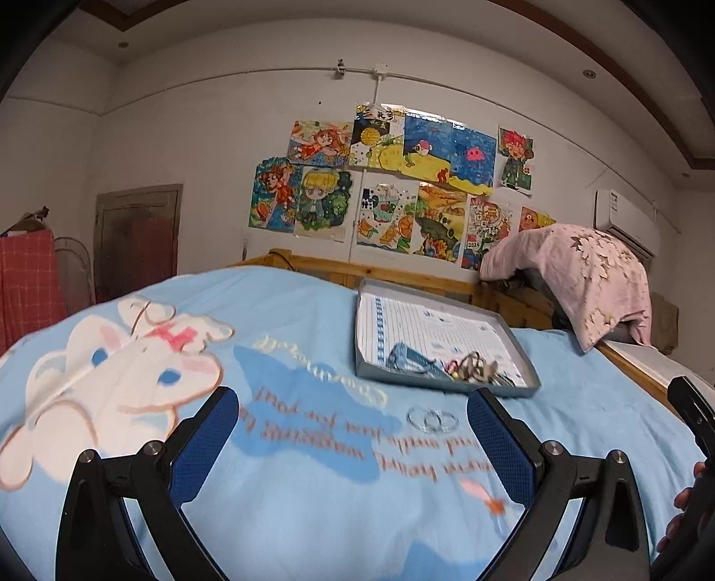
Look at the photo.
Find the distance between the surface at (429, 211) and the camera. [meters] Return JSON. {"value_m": 1.256}
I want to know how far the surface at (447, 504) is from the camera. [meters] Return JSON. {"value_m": 0.189}
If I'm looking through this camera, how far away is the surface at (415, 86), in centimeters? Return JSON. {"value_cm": 105.9}
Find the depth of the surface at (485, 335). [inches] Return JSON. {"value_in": 22.3}
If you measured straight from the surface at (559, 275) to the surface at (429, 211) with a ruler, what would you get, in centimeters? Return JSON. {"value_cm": 74.5}
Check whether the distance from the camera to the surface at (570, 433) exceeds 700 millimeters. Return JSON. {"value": false}
